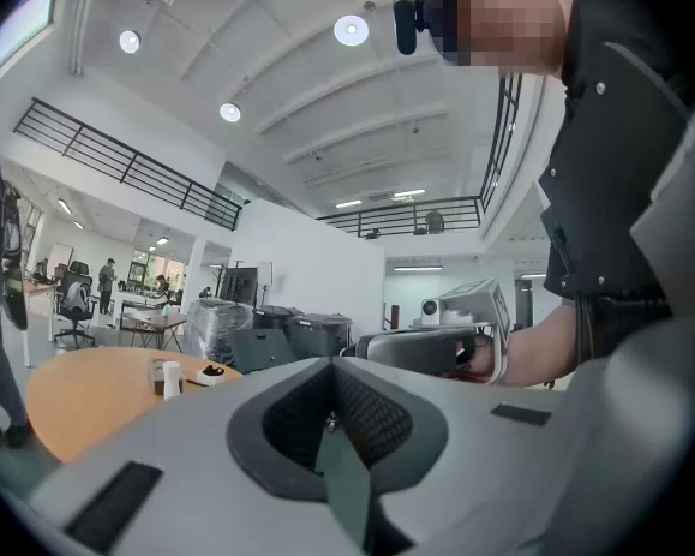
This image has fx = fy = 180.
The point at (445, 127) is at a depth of 16.7 feet.
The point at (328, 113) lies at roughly 16.9 feet from the camera.
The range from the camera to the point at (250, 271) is 13.8 feet.
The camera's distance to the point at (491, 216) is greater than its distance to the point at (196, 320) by 4.5 feet.
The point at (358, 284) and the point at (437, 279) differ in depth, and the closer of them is the point at (358, 284).
